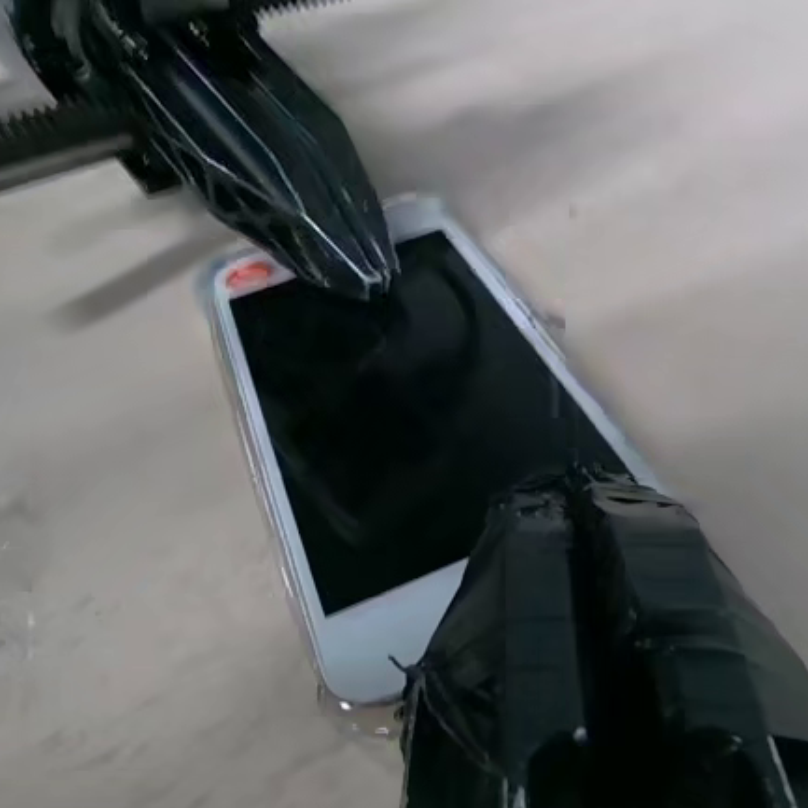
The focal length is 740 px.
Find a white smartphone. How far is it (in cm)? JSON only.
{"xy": [376, 374], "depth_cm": 13.2}
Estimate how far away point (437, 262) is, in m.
0.150
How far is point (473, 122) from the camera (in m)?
0.188
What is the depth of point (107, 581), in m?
0.116
